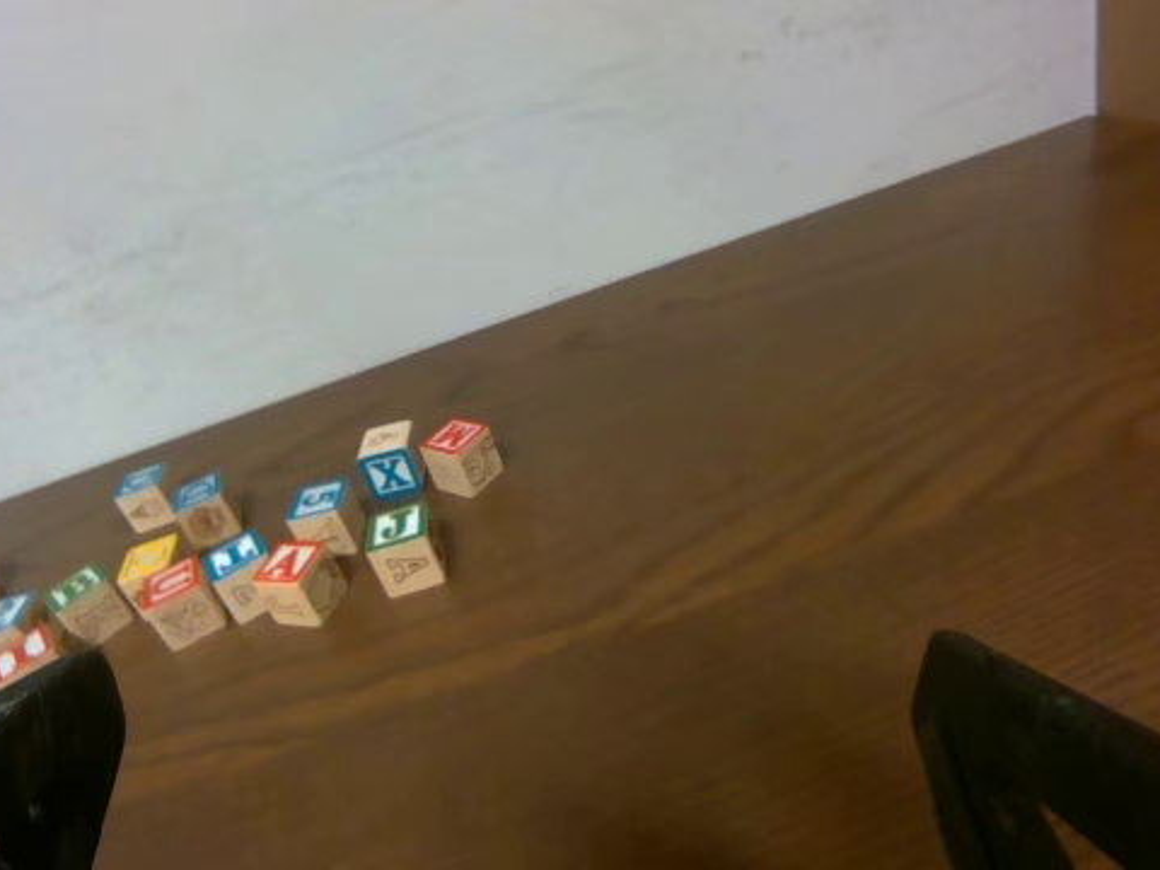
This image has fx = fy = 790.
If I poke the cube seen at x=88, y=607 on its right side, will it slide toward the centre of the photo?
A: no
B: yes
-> A
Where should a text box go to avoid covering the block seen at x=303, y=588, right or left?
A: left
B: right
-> B
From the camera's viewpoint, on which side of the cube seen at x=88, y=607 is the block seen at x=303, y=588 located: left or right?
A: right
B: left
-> A
